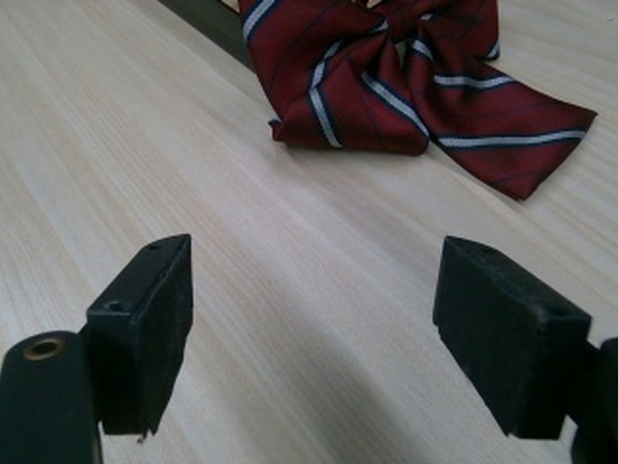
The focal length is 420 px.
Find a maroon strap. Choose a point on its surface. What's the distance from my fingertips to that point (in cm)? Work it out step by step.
Where the fingertips would meet: pixel (307, 256), depth ≈ 11.2 cm
Maroon strap: pixel (377, 82), depth ≈ 18.2 cm
Ahead = object depth - fingertip depth = 18.2 - 11.2 = 7.0 cm
Right of the fingertips ≈ 3.6 cm
Down from the fingertips ≈ -7.1 cm
Total distance = √(ahead² + right² + down²) = √(7.0² + 3.6² + (-7.1)²) = 10.6 cm
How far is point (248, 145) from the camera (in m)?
0.20
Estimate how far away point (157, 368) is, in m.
0.08
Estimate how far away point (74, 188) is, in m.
0.19
